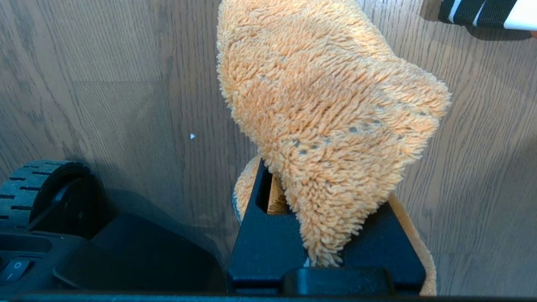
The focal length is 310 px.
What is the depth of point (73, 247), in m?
0.323
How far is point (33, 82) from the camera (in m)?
0.426
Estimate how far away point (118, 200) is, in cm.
50.4
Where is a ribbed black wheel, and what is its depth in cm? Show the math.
Location: (26, 193)
Edges: (15, 170), (46, 207)
Size in pixels = √((46 - 15)² + (207 - 170)²) = 48 px
Real size ≈ 6.3 cm
Depth = focal length · real size / size in pixels = 310 · 6.3 / 48 = 40.7 cm
